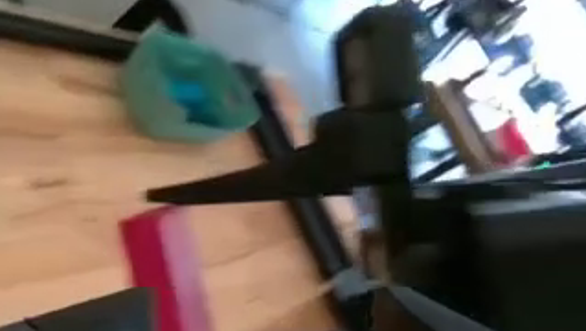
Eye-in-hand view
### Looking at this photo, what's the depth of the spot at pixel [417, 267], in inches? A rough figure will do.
I'd estimate 9 in.

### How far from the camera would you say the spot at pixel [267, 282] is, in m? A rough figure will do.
Its depth is about 0.66 m.

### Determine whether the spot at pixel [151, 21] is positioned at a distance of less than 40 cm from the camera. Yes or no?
No

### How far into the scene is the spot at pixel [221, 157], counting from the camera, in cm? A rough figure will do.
Estimated at 72 cm.

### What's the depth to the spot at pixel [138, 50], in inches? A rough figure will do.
Its depth is about 24 in.

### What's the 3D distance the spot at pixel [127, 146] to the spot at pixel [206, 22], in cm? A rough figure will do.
I get 253 cm.

